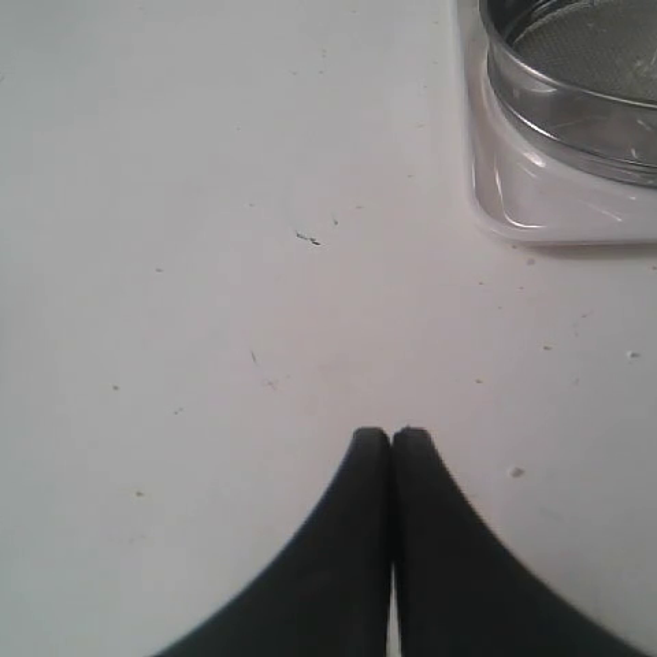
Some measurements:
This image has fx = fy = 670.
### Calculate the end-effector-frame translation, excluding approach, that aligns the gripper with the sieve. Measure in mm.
Correction is 87 mm to the right and 51 mm up.

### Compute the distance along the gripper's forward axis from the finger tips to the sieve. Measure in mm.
205 mm more.

